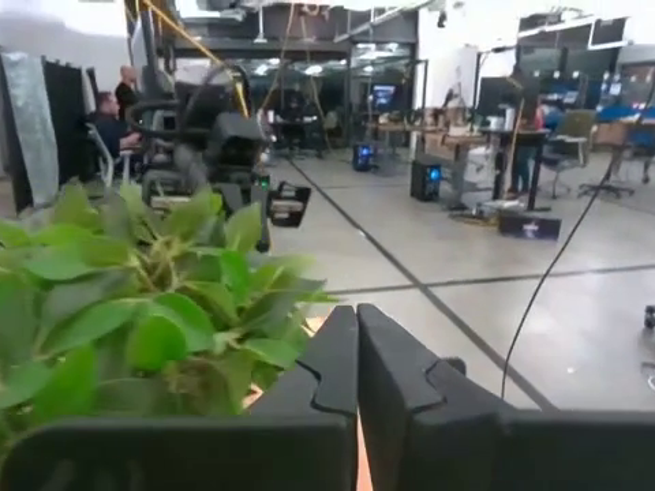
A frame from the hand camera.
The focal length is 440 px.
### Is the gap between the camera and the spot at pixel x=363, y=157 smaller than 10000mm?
Yep

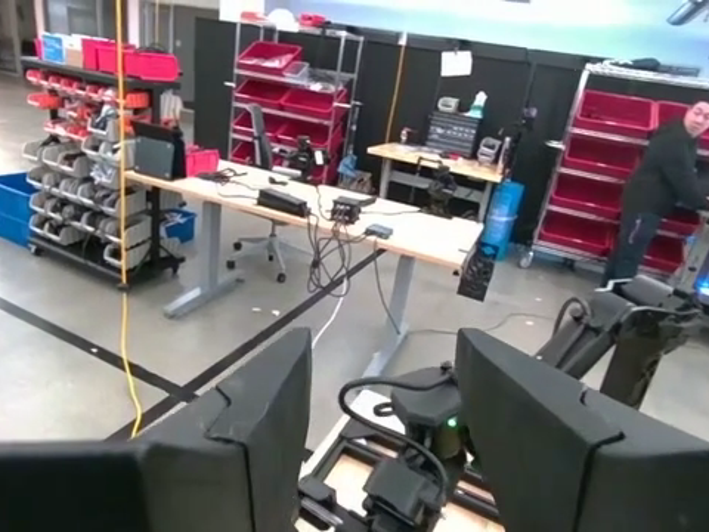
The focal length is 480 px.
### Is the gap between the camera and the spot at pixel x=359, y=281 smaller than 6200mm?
Yep

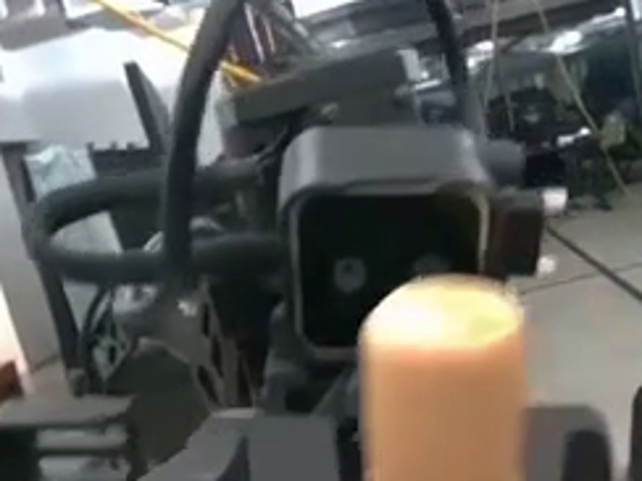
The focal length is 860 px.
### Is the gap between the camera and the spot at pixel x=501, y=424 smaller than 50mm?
Nope

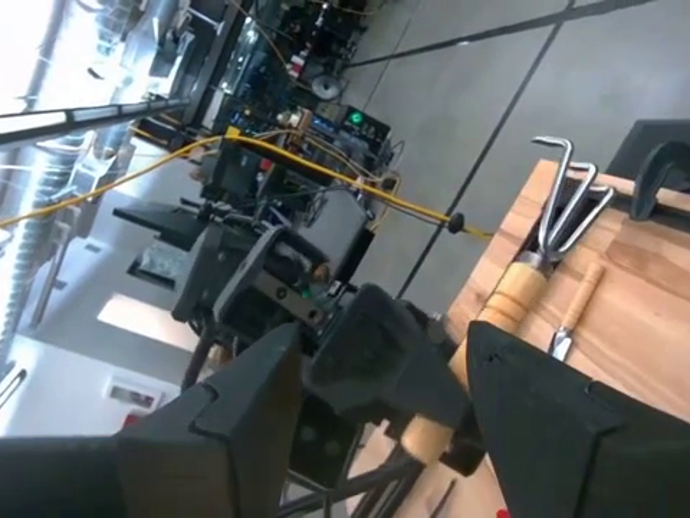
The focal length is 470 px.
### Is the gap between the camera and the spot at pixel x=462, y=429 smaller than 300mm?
Yep

